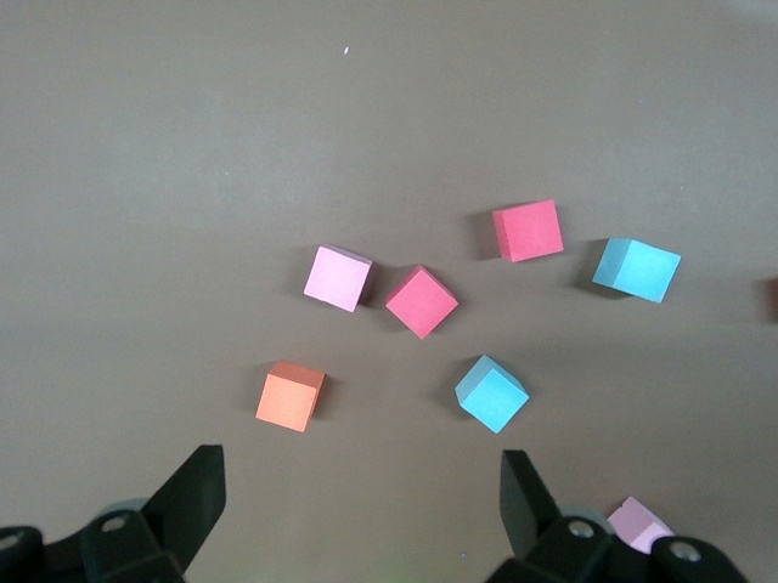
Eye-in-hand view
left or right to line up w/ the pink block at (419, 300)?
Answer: Right
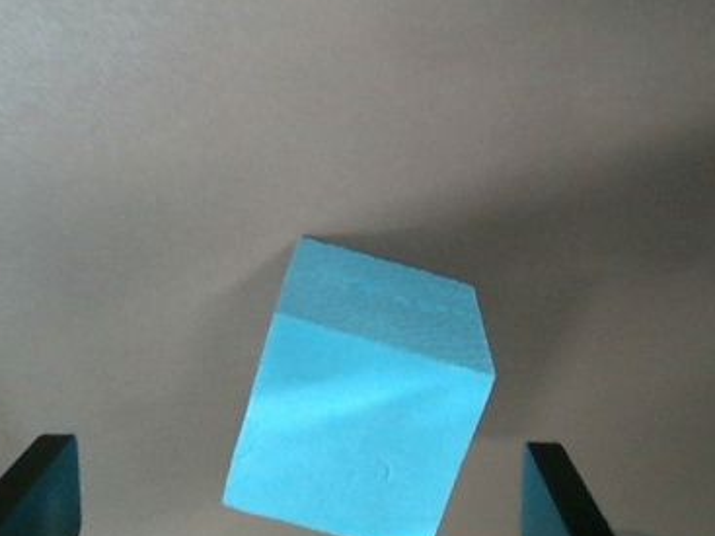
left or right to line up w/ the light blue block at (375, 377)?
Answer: Right
